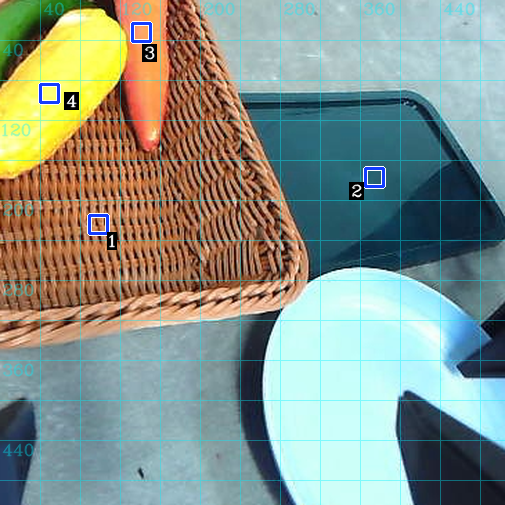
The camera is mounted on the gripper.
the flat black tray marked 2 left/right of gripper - right
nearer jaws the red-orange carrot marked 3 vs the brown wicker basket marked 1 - the brown wicker basket
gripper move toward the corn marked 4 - left: 9 cm, up: 4 cm and forward: 25 cm
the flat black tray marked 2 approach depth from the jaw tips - 39 cm
